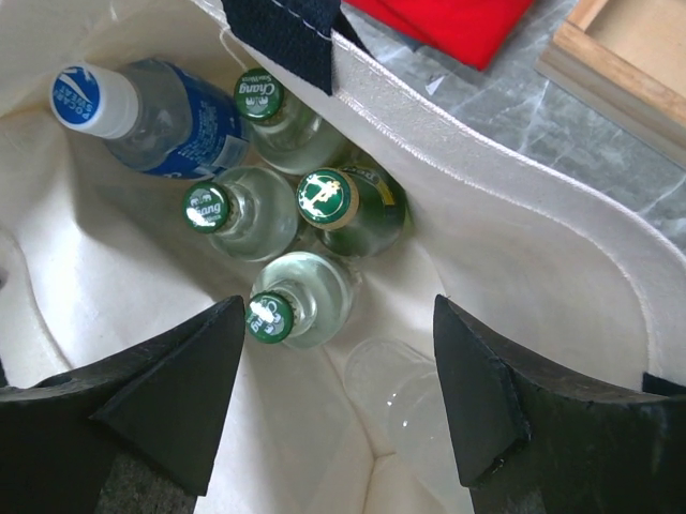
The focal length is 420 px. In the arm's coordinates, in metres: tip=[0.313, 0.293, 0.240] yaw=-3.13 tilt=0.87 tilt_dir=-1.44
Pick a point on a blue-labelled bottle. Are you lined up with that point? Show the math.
Blue-labelled bottle: pixel (165, 122)
Spot straight below the gripper: (387, 271)
Error right in the picture ≈ -0.097 m
Error up in the picture ≈ 0.084 m
Picture right, in the arm's axes = (cos(yaw), sin(yaw)) = (cos(-3.13), sin(-3.13)) = (-1.000, -0.012)
Picture up, in the arm's axes = (-sin(yaw), cos(yaw)) = (0.012, -1.000)
Move = error right × picture right + error up × picture up = -0.097 × (-1.000, -0.012) + 0.084 × (0.012, -1.000) = (0.098, -0.083) m
Target = tip + move = (0.313, 0.293) + (0.098, -0.083) = (0.411, 0.210) m
Length of the move = √(0.098² + (-0.083)²) = 0.128 m
Lined up (within 0.02 m)? 0.128 ≥ 0.02, so no
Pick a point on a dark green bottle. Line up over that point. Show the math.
Dark green bottle: pixel (354, 203)
Spot straight below the gripper: (387, 271)
Error right in the picture ≈ -0.001 m
Error up in the picture ≈ 0.041 m
Picture right, in the arm's axes = (cos(yaw), sin(yaw)) = (cos(-3.13), sin(-3.13)) = (-1.000, -0.012)
Picture up, in the arm's axes = (-sin(yaw), cos(yaw)) = (0.012, -1.000)
Move = error right × picture right + error up × picture up = -0.001 × (-1.000, -0.012) + 0.041 × (0.012, -1.000) = (0.001, -0.041) m
Target = tip + move = (0.313, 0.293) + (0.001, -0.041) = (0.314, 0.252) m
Length of the move = √(0.001² + (-0.041)²) = 0.041 m
Already lined up (within 0.02 m)? 0.041 ≥ 0.02, so no
